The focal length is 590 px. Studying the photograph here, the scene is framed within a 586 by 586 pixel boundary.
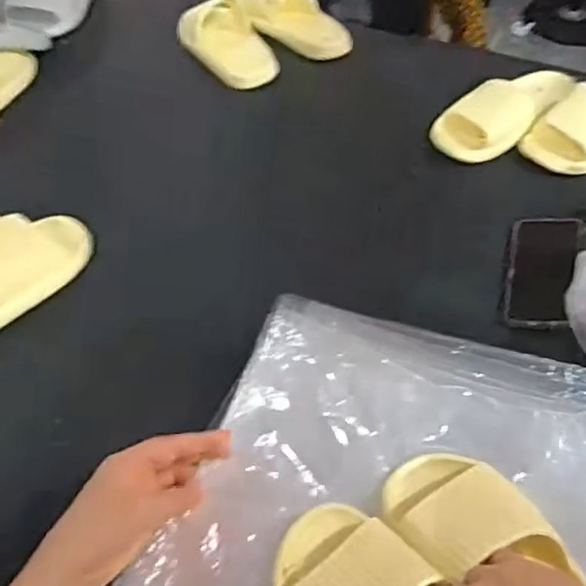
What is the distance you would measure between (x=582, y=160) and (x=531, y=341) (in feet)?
0.96

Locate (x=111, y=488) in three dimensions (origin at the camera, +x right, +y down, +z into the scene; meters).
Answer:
(-0.126, 0.142, 0.449)

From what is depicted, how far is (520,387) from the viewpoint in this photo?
50.8 centimetres

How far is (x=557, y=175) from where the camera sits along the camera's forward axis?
736mm

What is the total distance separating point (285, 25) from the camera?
1.00m

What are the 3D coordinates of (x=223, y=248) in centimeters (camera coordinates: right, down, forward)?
(-7.7, -5.3, 75.7)

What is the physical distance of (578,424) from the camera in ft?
1.56

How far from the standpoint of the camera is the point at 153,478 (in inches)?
18.26

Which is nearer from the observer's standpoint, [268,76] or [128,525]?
[128,525]

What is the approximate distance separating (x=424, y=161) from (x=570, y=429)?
1.457 ft

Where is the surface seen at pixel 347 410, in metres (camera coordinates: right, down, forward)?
(0.052, 0.103, 0.508)

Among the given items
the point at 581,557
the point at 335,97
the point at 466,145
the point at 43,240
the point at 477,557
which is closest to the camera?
the point at 477,557

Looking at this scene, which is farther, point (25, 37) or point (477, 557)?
point (25, 37)

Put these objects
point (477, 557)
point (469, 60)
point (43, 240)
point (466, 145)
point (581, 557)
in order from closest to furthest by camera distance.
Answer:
1. point (477, 557)
2. point (581, 557)
3. point (43, 240)
4. point (466, 145)
5. point (469, 60)

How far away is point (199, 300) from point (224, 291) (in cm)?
3.4

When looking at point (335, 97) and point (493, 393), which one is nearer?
point (493, 393)

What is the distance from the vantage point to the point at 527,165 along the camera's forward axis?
755 mm

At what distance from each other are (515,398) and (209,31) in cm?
77.9

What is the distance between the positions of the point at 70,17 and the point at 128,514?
94.6 centimetres

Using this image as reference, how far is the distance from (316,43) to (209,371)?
572 millimetres

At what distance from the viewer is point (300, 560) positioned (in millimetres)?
438

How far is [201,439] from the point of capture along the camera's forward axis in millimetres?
488

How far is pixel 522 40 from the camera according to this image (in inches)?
97.61
